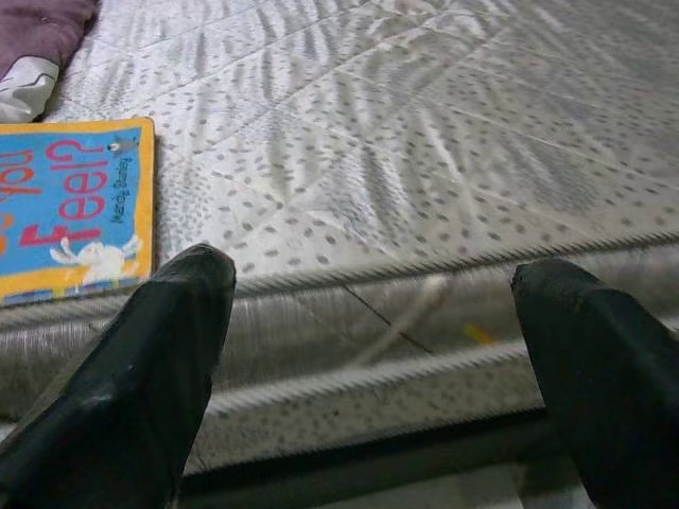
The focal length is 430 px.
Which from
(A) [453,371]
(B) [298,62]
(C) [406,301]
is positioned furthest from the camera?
(B) [298,62]

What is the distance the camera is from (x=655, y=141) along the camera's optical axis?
0.394 metres

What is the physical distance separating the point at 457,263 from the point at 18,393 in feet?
0.866

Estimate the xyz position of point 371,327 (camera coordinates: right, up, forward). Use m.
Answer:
(0.020, -0.048, 0.271)

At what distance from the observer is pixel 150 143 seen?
33.1 cm

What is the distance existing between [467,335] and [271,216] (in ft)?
0.512

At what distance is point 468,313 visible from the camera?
0.282 m

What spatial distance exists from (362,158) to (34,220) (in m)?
0.232

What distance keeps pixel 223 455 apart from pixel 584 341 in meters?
0.330

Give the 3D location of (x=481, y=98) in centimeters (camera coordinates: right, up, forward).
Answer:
(14.2, 15.2, 43.3)

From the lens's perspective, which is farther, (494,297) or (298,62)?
(298,62)

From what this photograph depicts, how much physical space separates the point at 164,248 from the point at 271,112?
0.179 meters

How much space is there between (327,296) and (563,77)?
39.7cm

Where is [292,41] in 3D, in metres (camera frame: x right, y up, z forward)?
(-0.055, 0.242, 0.503)

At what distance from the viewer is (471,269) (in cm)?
27.8

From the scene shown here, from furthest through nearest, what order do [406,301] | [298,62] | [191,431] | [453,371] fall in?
1. [298,62]
2. [453,371]
3. [406,301]
4. [191,431]

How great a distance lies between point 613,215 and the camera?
321mm

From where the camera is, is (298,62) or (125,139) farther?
(298,62)

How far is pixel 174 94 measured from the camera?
1.336ft

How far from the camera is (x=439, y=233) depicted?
299 millimetres

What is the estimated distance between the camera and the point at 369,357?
0.281 m

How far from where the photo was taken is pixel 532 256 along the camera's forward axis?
286 millimetres

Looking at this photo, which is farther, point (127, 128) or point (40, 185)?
point (127, 128)
